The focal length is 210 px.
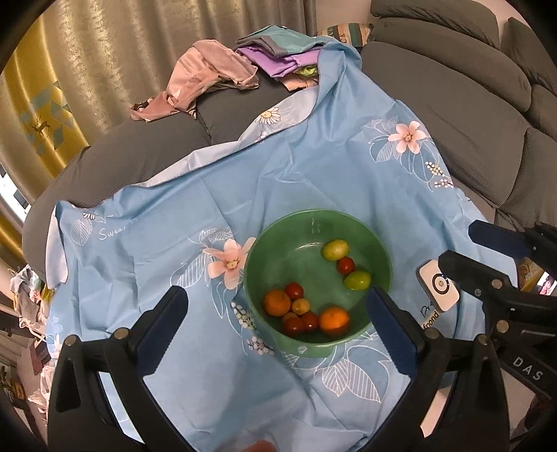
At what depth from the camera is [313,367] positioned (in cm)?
25.9

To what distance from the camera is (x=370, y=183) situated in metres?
0.467

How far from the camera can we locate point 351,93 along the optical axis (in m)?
0.538

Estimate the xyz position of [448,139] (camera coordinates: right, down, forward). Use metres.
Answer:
(0.490, -0.256, 0.435)

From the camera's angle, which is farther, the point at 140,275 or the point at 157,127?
the point at 157,127

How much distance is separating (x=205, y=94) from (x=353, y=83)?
17.47 inches

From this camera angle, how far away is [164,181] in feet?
1.583

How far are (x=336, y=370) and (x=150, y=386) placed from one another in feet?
1.052

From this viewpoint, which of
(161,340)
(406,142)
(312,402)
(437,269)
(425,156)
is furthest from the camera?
(406,142)

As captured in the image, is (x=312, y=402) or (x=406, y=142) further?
(x=406, y=142)

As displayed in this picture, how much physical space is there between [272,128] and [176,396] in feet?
2.103

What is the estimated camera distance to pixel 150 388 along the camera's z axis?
0.244 m

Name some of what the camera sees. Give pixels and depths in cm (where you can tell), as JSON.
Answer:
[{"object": "green bowl", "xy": [254, 278], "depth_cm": 31.7}, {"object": "grey sofa", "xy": [453, 104]}, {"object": "blue flowered sheet", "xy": [313, 174], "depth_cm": 50.1}]

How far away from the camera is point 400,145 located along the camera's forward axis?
1.616 feet

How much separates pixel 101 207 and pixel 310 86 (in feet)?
2.218

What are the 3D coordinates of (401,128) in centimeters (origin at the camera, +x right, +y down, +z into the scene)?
(34.6, -28.0, 48.8)

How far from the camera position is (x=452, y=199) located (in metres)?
0.386

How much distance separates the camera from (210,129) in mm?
525
